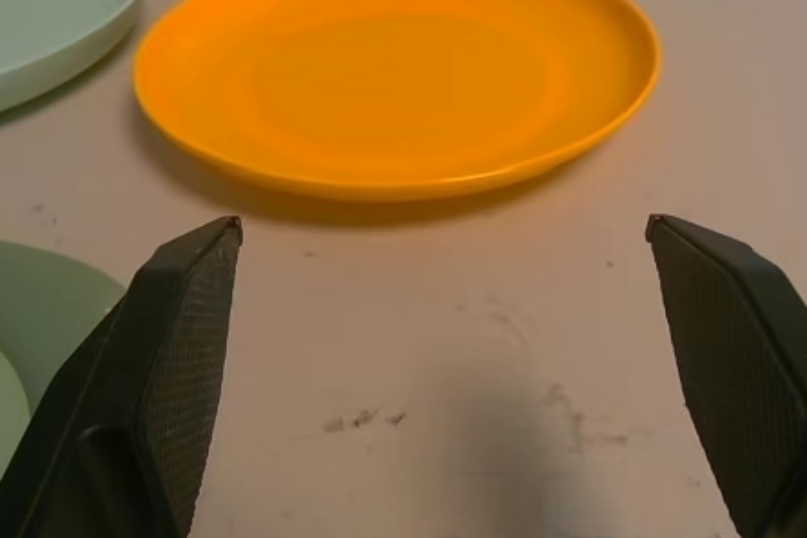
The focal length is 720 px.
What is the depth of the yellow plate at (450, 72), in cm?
25.8
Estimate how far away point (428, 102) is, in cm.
26.5
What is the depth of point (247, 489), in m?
0.15
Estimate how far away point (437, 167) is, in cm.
23.6
